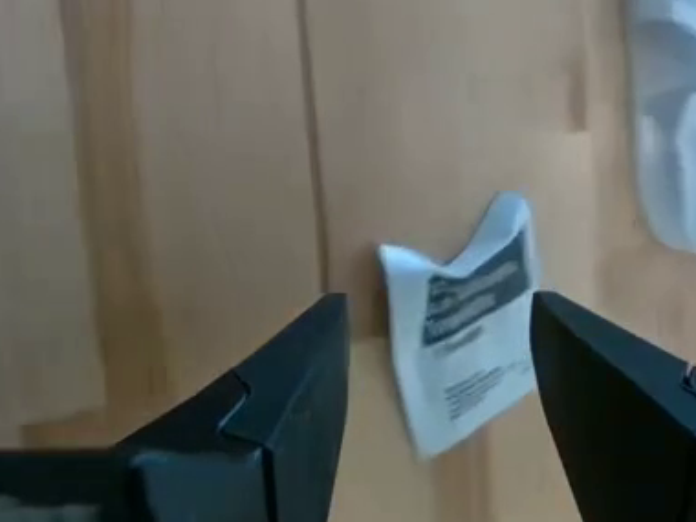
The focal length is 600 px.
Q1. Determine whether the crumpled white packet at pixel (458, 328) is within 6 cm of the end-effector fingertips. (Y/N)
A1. Y

